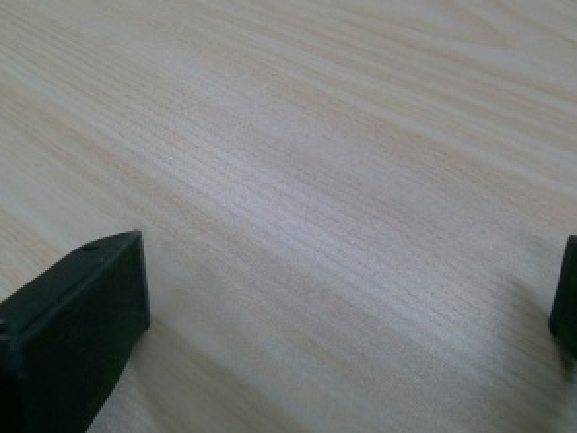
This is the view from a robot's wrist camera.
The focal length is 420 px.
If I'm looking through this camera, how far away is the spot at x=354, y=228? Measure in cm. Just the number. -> 11.0
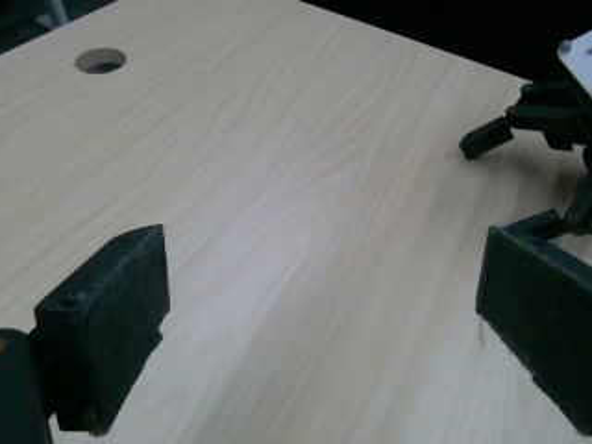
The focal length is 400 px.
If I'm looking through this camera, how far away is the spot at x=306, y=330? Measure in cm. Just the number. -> 24.7
